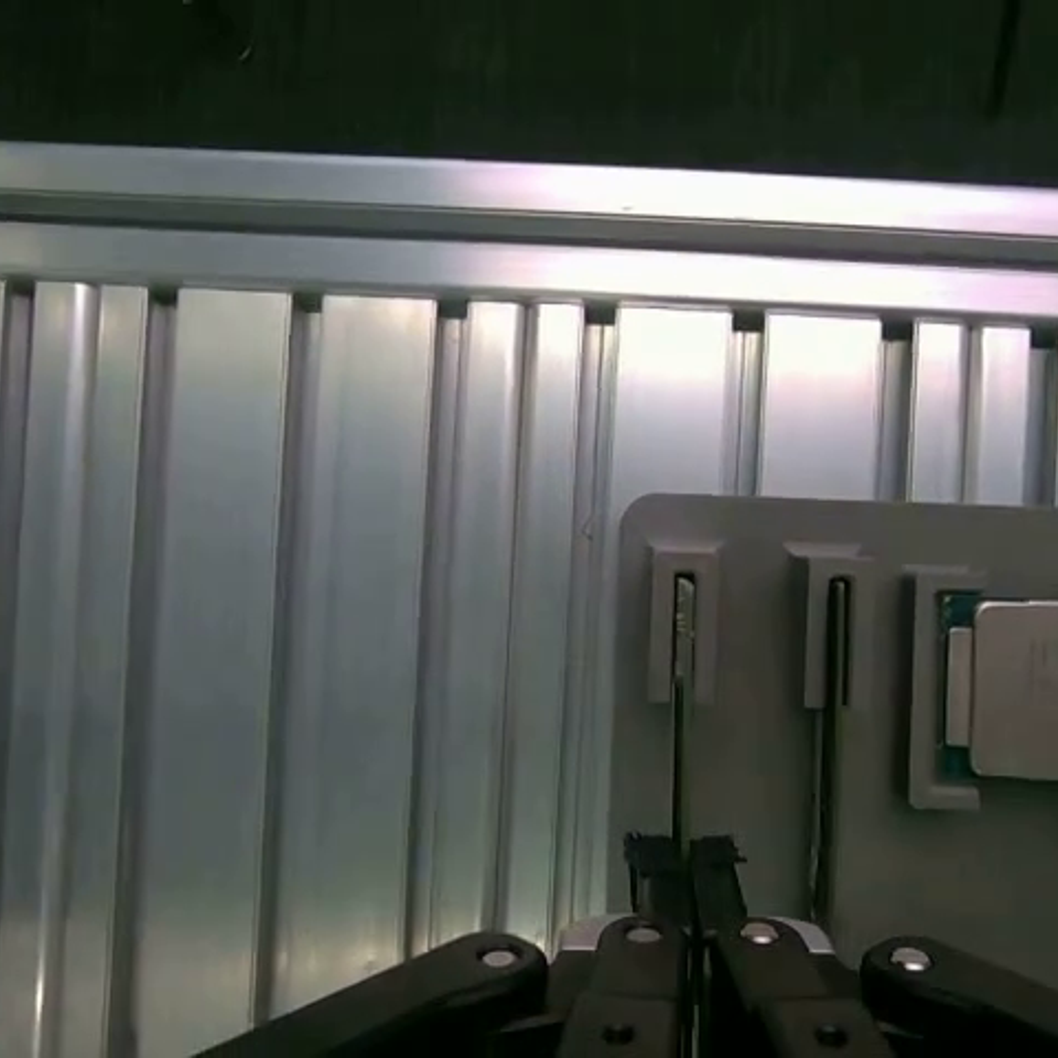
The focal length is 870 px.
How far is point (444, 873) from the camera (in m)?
0.231
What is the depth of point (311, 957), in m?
0.231
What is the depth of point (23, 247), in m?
0.235
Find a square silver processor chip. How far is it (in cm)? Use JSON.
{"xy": [1050, 673], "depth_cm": 20.8}
